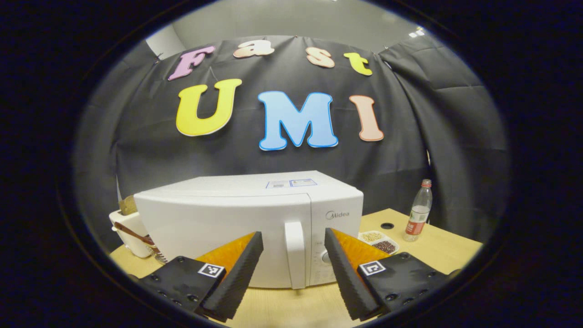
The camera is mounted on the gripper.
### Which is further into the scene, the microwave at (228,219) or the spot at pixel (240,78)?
the spot at pixel (240,78)

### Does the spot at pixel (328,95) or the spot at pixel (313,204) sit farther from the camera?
the spot at pixel (328,95)

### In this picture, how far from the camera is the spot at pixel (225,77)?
581 mm

